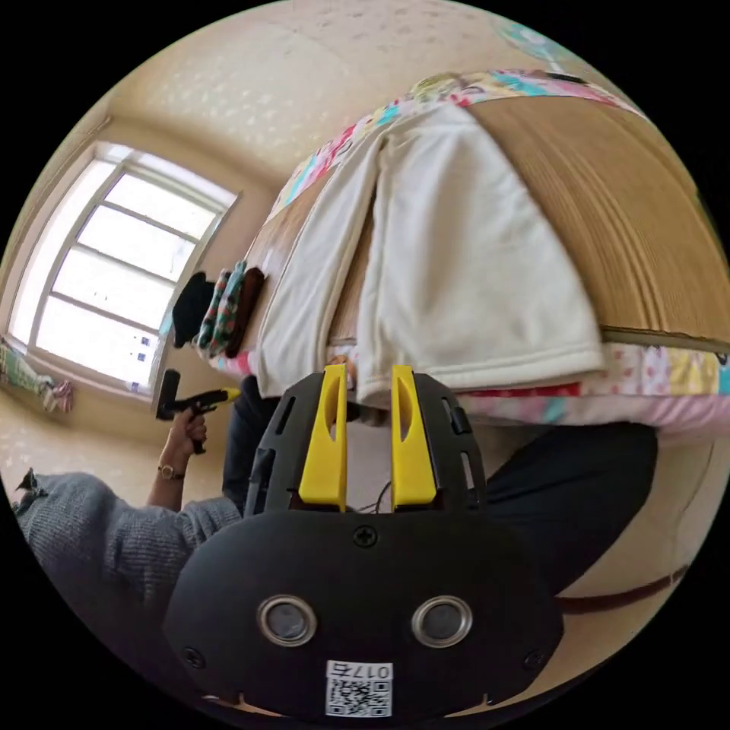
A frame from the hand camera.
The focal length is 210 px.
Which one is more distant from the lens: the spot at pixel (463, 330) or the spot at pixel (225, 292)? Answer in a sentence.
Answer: The spot at pixel (225, 292) is the farther one.
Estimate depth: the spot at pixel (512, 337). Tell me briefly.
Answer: About 0.16 m from the camera.
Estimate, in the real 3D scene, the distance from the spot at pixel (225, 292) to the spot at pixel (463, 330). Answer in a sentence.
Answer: I'd say 0.71 m.
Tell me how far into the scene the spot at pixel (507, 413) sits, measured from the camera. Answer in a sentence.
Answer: It's roughly 0.18 m from the lens.
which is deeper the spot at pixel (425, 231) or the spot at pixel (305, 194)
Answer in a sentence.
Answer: The spot at pixel (305, 194) is more distant.
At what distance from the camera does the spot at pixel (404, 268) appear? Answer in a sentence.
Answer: The spot at pixel (404, 268) sits about 0.24 m away.
